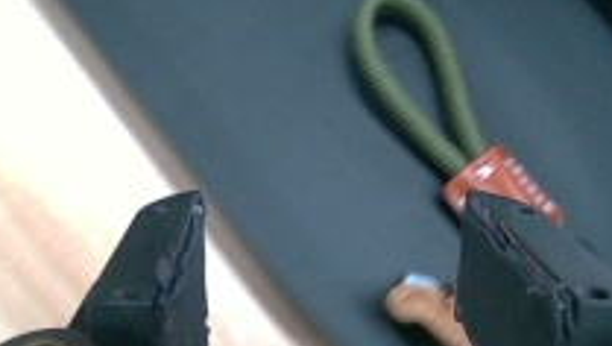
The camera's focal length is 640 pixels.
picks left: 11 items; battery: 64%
### is the spot at pixel [188, 148] further away than 420 millimeters from cam
No.

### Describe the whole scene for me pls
Two black gripper jaws reach in from the bottom of the view, over a dark blue-grey surface with a light edge. A green cord loop with a reddish-brown tag lies on the dark surface, and a tan object with a pale blue patch is partly hidden by the right jaw. A bright, light-coloured surface fills the left side.

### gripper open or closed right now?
The gripper is open, with a wide gap between its jaws.

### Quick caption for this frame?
A wrist-camera view of black gripper jaws over a dark surface with a looped cord and a partly hidden tan object on it.

### depth from camera for the spot at pixel [109, 233]
About 195 millimeters.

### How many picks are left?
There are 11 items left to pick.

### Distance from the spot at pixel [109, 233] to the spot located at [218, 16]?
About 82 millimeters.

